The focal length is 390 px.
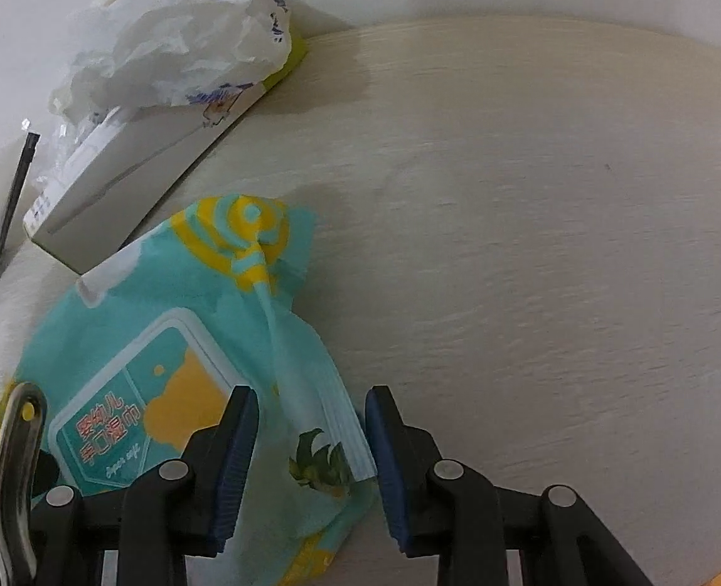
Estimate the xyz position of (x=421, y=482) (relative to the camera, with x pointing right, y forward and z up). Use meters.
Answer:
(0.013, 0.073, -0.039)

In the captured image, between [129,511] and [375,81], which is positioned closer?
[129,511]

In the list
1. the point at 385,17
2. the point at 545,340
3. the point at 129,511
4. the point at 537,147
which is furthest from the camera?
the point at 385,17

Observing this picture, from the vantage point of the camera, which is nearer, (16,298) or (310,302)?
(310,302)

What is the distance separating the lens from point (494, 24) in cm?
25.0

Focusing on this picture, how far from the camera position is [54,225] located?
171mm

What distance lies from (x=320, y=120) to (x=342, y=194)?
0.063 meters

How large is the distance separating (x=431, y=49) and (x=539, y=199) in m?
0.146

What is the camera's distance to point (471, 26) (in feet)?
0.825

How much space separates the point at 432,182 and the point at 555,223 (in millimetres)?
69

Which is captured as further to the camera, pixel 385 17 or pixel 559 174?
pixel 385 17

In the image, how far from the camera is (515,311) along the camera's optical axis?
17.1 cm

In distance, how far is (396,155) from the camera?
0.690 ft

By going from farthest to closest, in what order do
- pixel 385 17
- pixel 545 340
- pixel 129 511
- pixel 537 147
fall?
pixel 385 17
pixel 537 147
pixel 545 340
pixel 129 511

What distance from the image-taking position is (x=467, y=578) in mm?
47

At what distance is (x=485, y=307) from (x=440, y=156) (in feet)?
0.295

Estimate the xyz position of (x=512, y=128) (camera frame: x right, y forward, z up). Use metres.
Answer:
(0.095, 0.210, 0.099)

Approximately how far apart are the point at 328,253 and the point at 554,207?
123mm

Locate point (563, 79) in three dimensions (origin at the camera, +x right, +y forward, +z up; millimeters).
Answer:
(152, 224, 152)

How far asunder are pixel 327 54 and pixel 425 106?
94 millimetres

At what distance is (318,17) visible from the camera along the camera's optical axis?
0.815 feet

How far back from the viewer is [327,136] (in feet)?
0.729

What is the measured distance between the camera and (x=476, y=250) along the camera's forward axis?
0.604 ft
